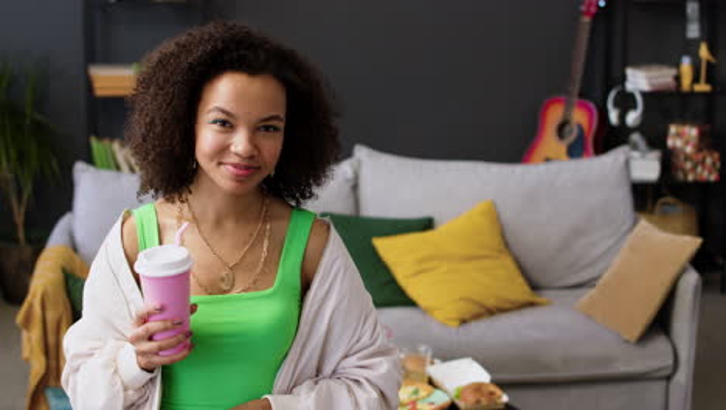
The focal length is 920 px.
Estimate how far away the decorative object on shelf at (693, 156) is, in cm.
466.8
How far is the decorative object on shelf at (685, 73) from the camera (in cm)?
470.3
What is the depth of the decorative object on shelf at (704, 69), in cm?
469.9
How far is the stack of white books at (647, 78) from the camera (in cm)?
465.2
